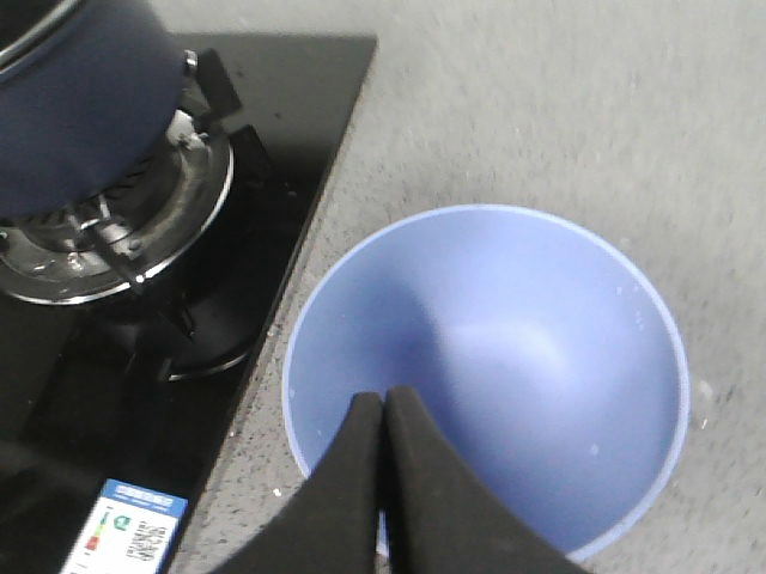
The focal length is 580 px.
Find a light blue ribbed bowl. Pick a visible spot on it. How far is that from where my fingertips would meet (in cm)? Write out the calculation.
Where the fingertips would meet: at (391, 433), depth ≈ 11.7 cm
Light blue ribbed bowl: at (539, 346), depth ≈ 28.4 cm
Ahead = object depth − fingertip depth = 28.4 − 11.7 = 16.7 cm
Right of the fingertips ≈ 7.3 cm
Down from the fingertips ≈ 0.3 cm
Distance = √(ahead² + right² + down²) = √(16.7² + 7.3² + 0.3²) = 18.2 cm
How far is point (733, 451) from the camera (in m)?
0.254
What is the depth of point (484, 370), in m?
0.287
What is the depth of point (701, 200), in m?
0.327
